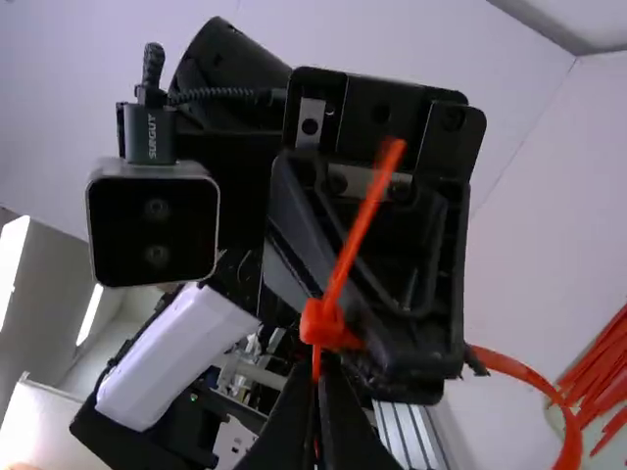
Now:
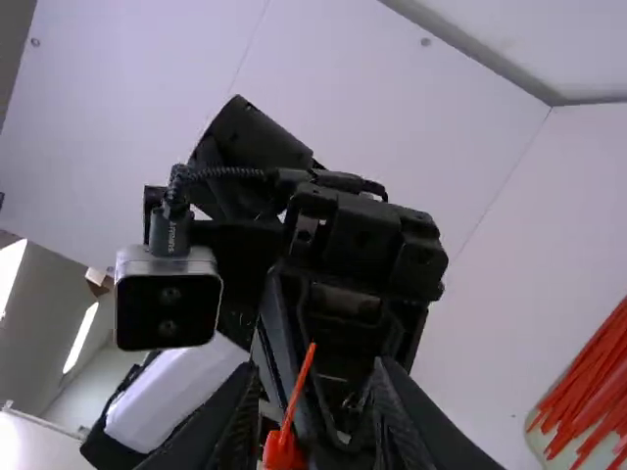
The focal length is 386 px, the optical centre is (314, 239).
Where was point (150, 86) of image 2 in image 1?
[135, 45]
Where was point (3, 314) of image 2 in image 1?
[12, 290]
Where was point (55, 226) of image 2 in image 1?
[45, 201]
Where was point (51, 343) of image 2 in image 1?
[62, 317]
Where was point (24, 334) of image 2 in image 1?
[34, 309]
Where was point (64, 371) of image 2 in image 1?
[77, 343]
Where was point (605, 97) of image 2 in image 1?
out of view
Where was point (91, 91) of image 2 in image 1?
[71, 52]
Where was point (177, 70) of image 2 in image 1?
[163, 26]
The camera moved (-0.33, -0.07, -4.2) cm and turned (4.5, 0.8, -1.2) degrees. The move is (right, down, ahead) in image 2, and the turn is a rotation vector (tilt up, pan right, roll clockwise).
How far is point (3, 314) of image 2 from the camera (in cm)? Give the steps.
Match in image 1: (12, 290)
Lens distortion: small
Corrected for the turn = (12, 290) rotated by (-4.5, -0.8, 1.2) degrees = (-2, 315)
Disparity in x = -2 - 3 = -5 px, too small to triangulate
Depth ≈ 290.0 cm
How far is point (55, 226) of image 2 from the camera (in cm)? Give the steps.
Match in image 1: (45, 201)
Lens distortion: small
Corrected for the turn = (45, 201) rotated by (-4.5, -0.8, 1.2) degrees = (39, 226)
Disparity in x = 39 - 55 = -16 px
Pixels from centre = 39 - 314 = -275 px
Depth = (focal length · move right - pixels from centre · move ahead) / disparity = (386 · (-0.33) - (-275) · (-4.2)) / (-16) = (-127.38 - 1155) / (-16) = -1282.38 / (-16) = 80.1 cm
